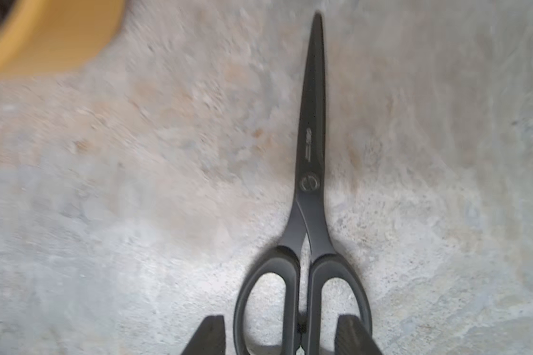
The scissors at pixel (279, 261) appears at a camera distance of 165 mm.
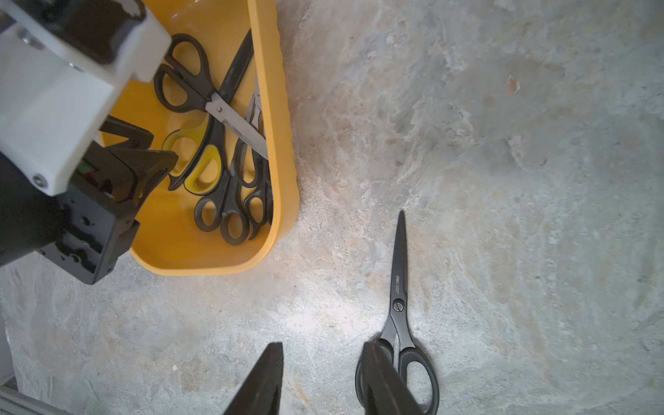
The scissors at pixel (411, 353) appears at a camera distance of 202 mm.
